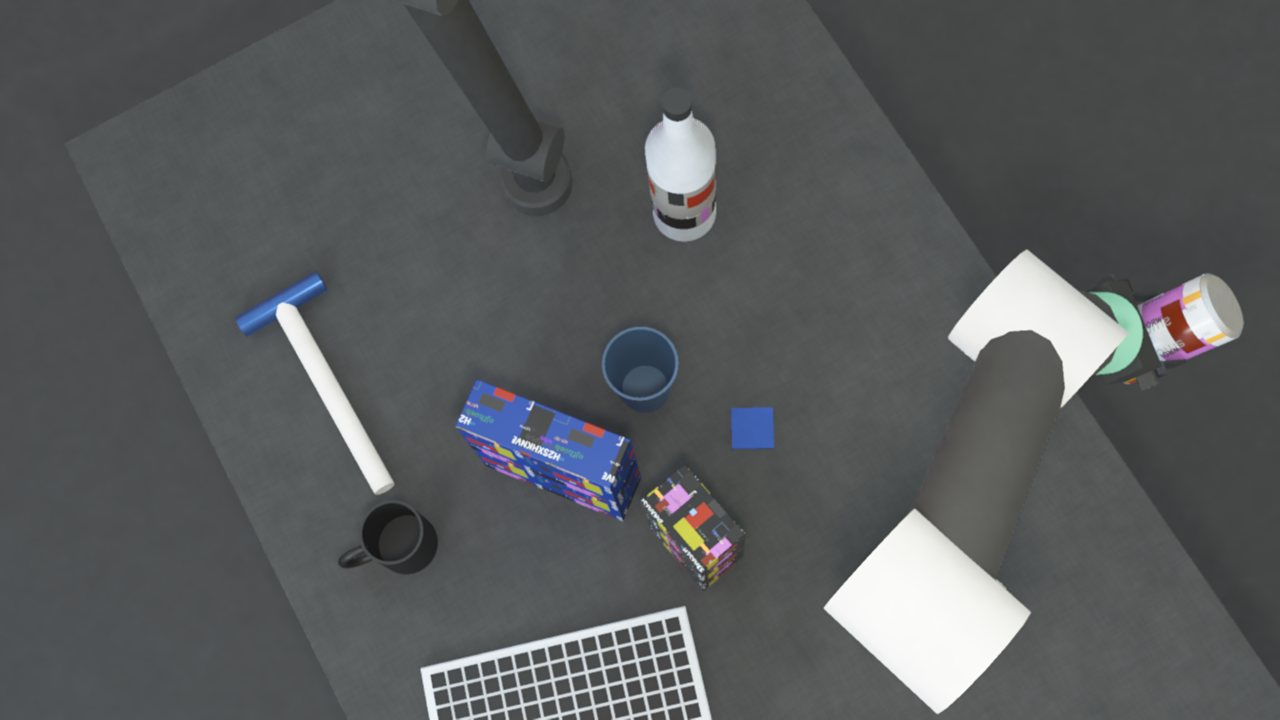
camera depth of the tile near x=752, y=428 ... 165 cm
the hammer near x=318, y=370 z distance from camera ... 167 cm
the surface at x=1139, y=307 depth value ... 137 cm
